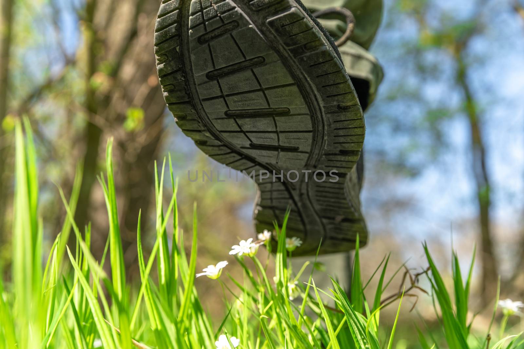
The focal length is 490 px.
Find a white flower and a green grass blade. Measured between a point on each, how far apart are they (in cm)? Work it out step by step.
White flower: at (213, 270), depth: about 32.7 cm
Green grass blade: at (191, 270), depth: about 25.6 cm
Difference in the image plane: about 1.5 cm
Depth difference = 32.7 - 25.6 = 7.1 cm
Distance = sqrt(difference in the image plane^2 + depth difference^2) = sqrt(1.5^2 + 7.1^2) = 7.3 cm
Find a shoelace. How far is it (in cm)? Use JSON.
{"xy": [348, 21], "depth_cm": 42.6}
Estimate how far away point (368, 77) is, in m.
0.430
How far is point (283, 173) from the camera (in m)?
0.409
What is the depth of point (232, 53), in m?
0.318
